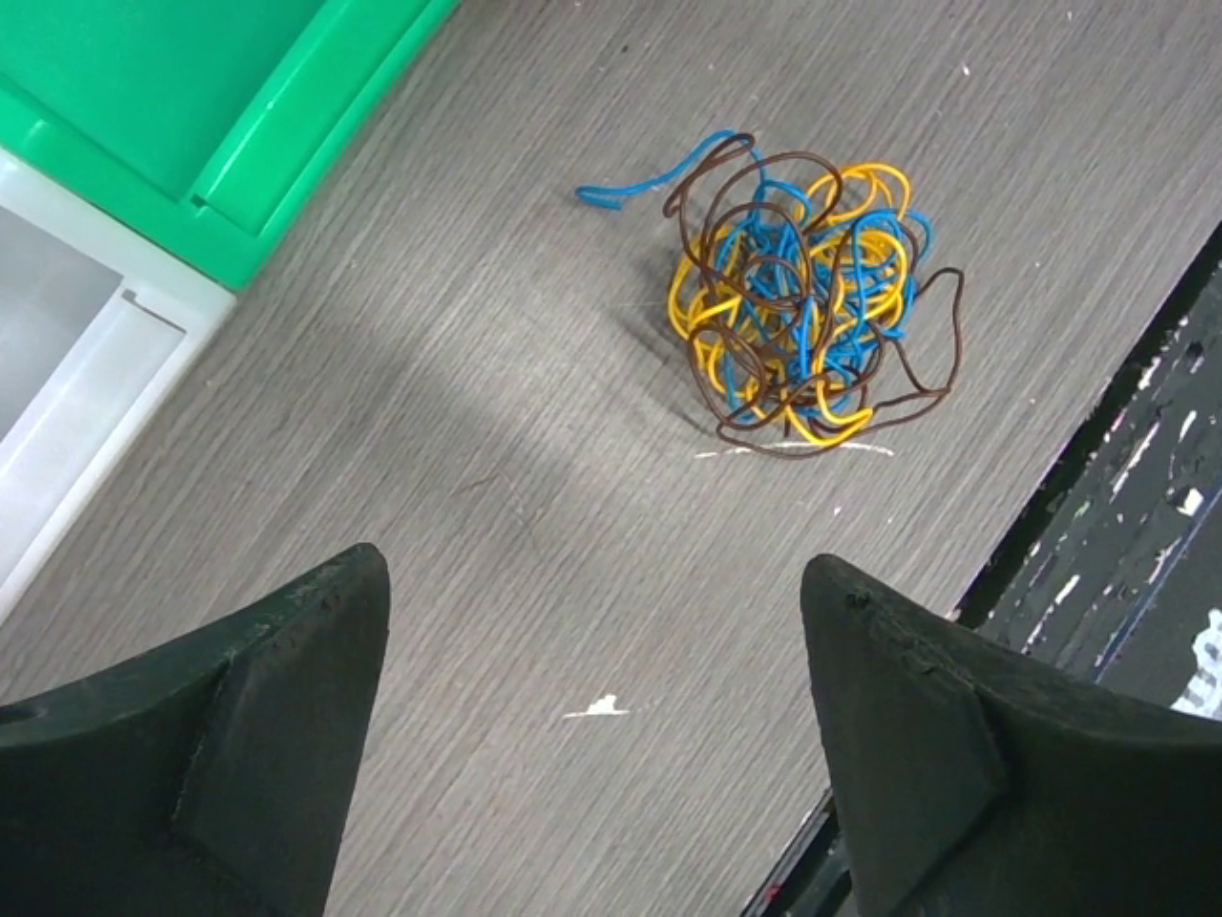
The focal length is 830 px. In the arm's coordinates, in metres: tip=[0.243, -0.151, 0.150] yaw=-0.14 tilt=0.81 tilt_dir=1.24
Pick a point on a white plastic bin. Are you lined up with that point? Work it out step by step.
White plastic bin: pixel (119, 295)
Spot straight below the gripper: (515, 484)
Gap right in the picture ≈ -0.106 m
Gap up in the picture ≈ 0.056 m
Picture right, in the arm's axes = (cos(yaw), sin(yaw)) = (cos(-0.14), sin(-0.14)) = (0.990, -0.140)
Picture up, in the arm's axes = (-sin(yaw), cos(yaw)) = (0.140, 0.990)
Move = gap right · picture right + gap up · picture up = -0.106 · (0.990, -0.140) + 0.056 · (0.140, 0.990) = (-0.097, 0.070) m
Target = tip + move = (0.243, -0.151) + (-0.097, 0.070) = (0.146, -0.081) m
Length of the move = √((-0.097)² + 0.070²) = 0.120 m
Lined up (within 0.02 m)? 0.120 ≥ 0.02, so no
